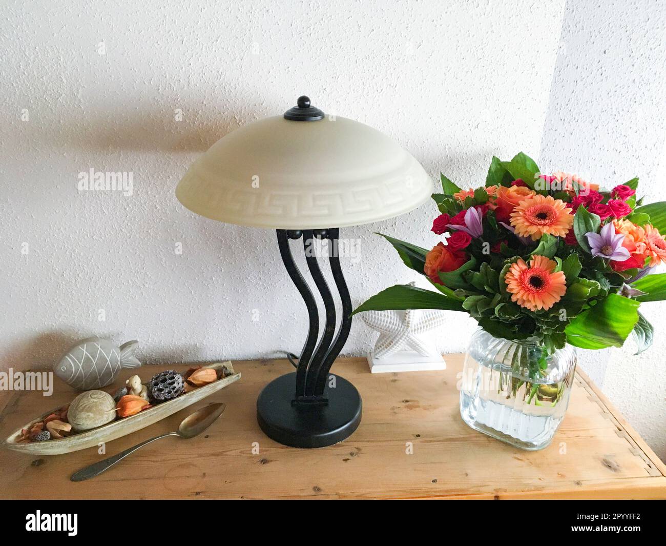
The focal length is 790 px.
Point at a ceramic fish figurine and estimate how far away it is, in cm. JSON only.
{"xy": [95, 363], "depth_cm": 103.9}
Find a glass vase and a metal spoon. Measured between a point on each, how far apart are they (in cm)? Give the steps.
Glass vase: at (515, 389), depth ≈ 96.9 cm
Metal spoon: at (183, 432), depth ≈ 99.1 cm
Offset across the image ≈ 41.3 cm
Depth offset = 99.1 - 96.9 = 2.2 cm
Distance = sqrt(offset across the image^2 + depth offset^2) = sqrt(41.3^2 + 2.2^2) = 41.4 cm
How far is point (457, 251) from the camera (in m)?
0.893
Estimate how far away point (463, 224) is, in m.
0.890
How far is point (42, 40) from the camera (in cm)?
95.8
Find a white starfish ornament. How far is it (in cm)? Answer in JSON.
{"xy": [405, 339], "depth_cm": 110.9}
